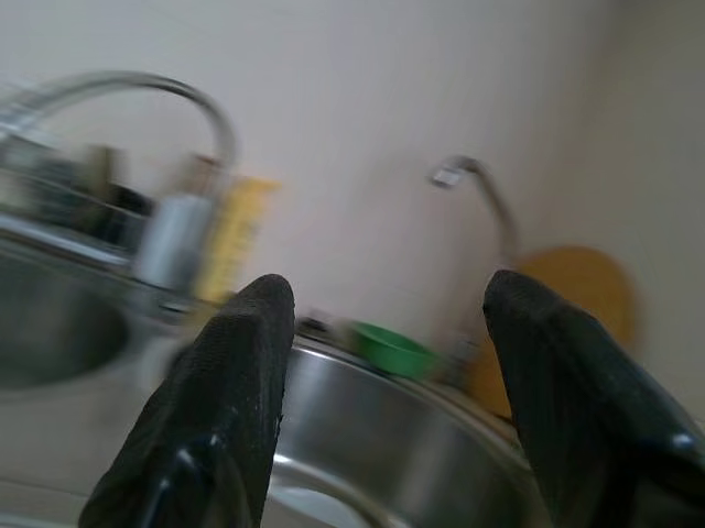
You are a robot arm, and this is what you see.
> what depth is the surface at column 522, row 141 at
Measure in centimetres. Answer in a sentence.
The camera sees the surface at column 522, row 141 at a depth of 83 cm.
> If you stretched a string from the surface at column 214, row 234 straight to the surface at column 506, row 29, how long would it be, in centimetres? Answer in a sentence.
The surface at column 214, row 234 and the surface at column 506, row 29 sit about 65 cm from each other.
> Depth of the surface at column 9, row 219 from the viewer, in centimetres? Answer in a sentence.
The distance between the lens and the surface at column 9, row 219 is 52 cm.
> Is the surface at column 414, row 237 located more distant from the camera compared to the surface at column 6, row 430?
Yes
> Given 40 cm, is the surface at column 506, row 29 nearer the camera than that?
No
